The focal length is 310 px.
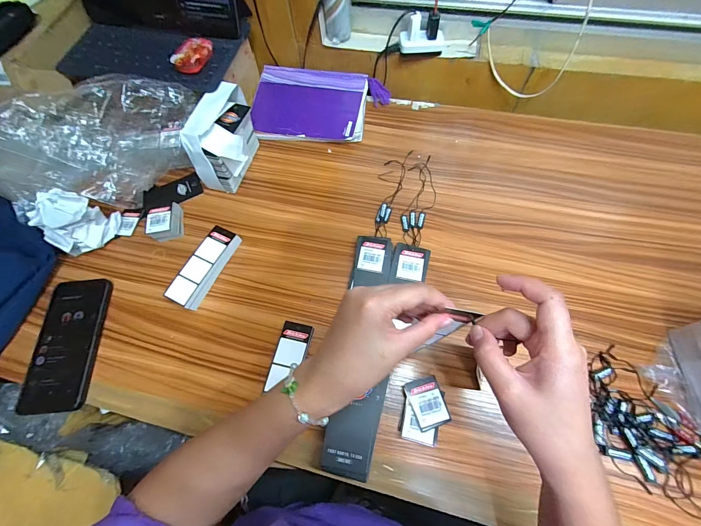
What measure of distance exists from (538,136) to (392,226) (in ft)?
1.03

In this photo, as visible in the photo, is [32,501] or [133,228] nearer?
[32,501]

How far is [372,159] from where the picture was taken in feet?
1.72

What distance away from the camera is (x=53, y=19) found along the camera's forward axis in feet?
1.61

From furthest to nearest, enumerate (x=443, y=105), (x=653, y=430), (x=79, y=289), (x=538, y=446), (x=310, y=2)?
(x=443, y=105) → (x=310, y=2) → (x=79, y=289) → (x=653, y=430) → (x=538, y=446)

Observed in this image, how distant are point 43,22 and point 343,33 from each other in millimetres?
470

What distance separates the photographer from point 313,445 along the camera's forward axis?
1.145 feet

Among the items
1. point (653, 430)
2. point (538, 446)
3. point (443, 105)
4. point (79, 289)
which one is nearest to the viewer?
point (538, 446)

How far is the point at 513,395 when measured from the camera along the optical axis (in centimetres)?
20.8

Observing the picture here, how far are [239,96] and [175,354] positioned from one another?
0.39m

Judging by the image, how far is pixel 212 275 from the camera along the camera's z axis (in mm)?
433

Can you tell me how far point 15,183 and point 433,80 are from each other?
0.67 metres

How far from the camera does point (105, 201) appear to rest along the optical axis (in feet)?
1.44

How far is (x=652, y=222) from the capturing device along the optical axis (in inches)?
18.51

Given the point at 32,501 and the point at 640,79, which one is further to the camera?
the point at 640,79

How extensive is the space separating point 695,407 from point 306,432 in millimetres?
444

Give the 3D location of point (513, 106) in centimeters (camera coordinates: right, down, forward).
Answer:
(29.8, -28.6, 56.3)

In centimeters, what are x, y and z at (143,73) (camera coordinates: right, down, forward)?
(-30.8, -28.2, 45.9)

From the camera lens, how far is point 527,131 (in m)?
0.54

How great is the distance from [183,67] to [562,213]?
611mm

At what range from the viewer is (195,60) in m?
0.46

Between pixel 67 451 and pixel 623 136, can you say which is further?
pixel 623 136

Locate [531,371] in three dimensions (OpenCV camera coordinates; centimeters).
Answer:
(12.3, 7.4, 21.0)
